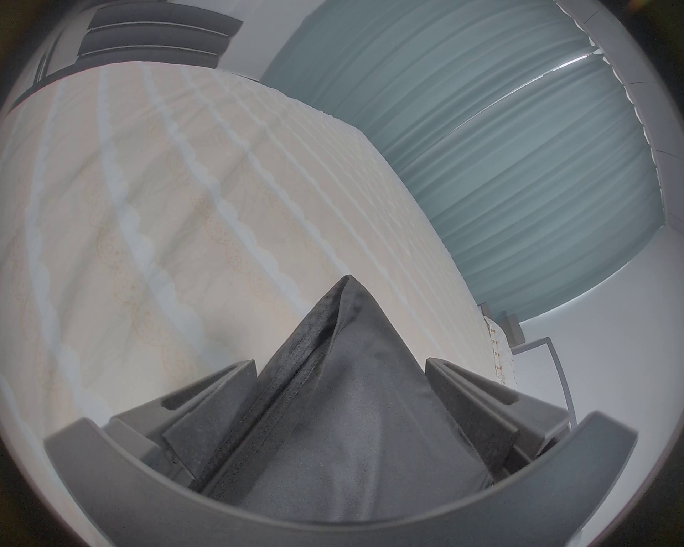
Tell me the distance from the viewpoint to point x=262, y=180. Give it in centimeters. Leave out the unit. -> 18.5
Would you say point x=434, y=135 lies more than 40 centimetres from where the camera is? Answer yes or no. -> Yes
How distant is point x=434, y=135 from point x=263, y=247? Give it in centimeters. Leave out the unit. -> 139.8
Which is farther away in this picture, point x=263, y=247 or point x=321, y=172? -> point x=321, y=172
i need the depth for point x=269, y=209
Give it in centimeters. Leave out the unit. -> 17.4
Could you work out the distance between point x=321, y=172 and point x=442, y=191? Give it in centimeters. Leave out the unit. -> 120.0
